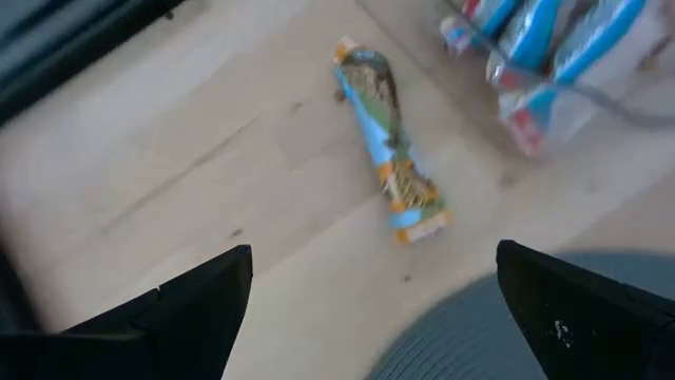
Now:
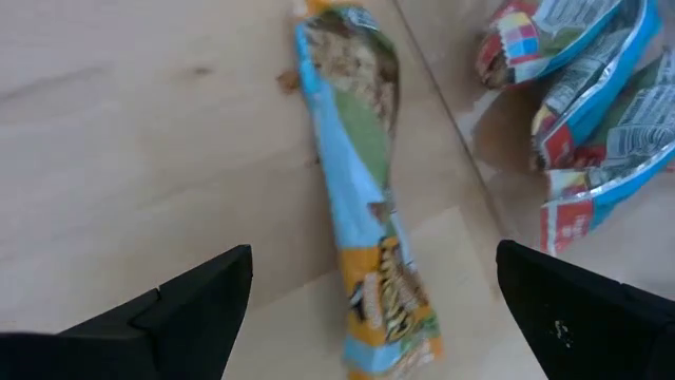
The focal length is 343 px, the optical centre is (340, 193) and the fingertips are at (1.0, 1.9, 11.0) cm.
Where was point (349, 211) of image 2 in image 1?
[374, 146]
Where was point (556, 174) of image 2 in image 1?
[504, 97]
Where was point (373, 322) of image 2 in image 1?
[396, 199]
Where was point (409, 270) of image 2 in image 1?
[423, 177]
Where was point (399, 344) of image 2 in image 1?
[418, 213]
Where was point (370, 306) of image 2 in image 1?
[393, 191]
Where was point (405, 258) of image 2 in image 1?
[419, 170]
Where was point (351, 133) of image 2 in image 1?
[369, 110]
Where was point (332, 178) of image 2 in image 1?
[365, 135]
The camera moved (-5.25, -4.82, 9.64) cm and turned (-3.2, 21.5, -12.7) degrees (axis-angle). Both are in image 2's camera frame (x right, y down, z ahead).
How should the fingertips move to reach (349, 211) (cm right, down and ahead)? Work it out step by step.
Match in image 1: (374, 146)
Lens distortion: small
Without the rotation = (374, 146) rotated by (3.2, -21.5, 12.7) degrees = (256, 119)
Disparity in x = 256 - 349 = -93 px
Pixels from centre = 256 - 340 = -84 px
Depth = (focal length * move right - pixels from centre * move ahead) / disparity = (343 * (-5.25) - (-84) * 9.64) / (-93) = (-1800.75 - (-809.76)) / (-93) = -990.99 / (-93) = 10.7 cm
Right of the camera = (x - centre x) * depth / focal length = (349 - 340) * 10.7 / 343 = 0.3 cm
Down from the camera = (y - centre y) * depth / focal length = (211 - 193) * 10.7 / 343 = 0.6 cm
From the fingertips = (right, down, depth) - fingertips = (0.3, 0.6, 10.7) - (1.0, 1.9, 11.0) = (-0.7, -1.3, -0.3) cm
Is that point where the fingertips would close? maybe
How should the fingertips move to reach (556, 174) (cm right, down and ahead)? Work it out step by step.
Match in image 1: (504, 97)
Lens distortion: small
Without the rotation = (504, 97) rotated by (3.2, -21.5, 12.7) degrees = (383, 109)
Disparity in x = 383 - 556 = -173 px
Pixels from centre = 383 - 340 = 43 px
Depth = (focal length * move right - pixels from centre * move ahead) / disparity = (343 * (-5.25) - 43 * 9.64) / (-173) = (-1800.75 - 414.52) / (-173) = -2215.27 / (-173) = 12.8 cm
Right of the camera = (x - centre x) * depth / focal length = (556 - 340) * 12.8 / 343 = 8.1 cm
Down from the camera = (y - centre y) * depth / focal length = (174 - 193) * 12.8 / 343 = -0.7 cm
From the fingertips = (right, down, depth) - fingertips = (8.1, -0.7, 12.8) - (1.0, 1.9, 11.0) = (7.1, -2.6, 1.8) cm
Is that point where the fingertips would close? no
